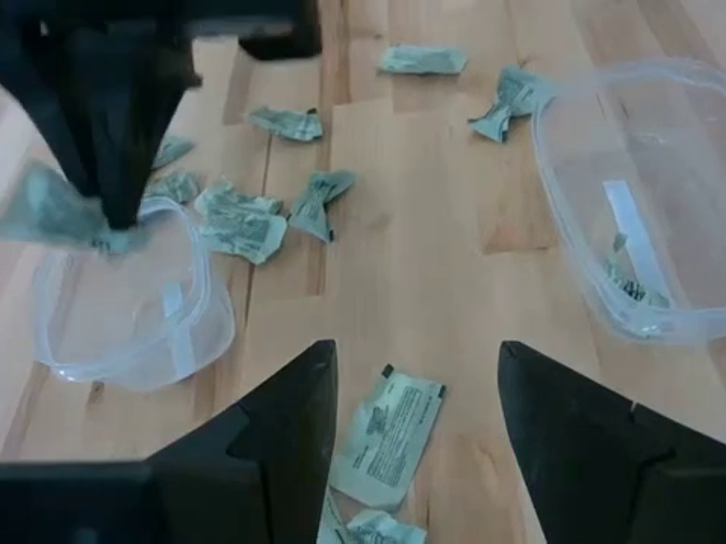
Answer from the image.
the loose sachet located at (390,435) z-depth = 21.7cm
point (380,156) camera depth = 31.5cm
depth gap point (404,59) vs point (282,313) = 8.7cm
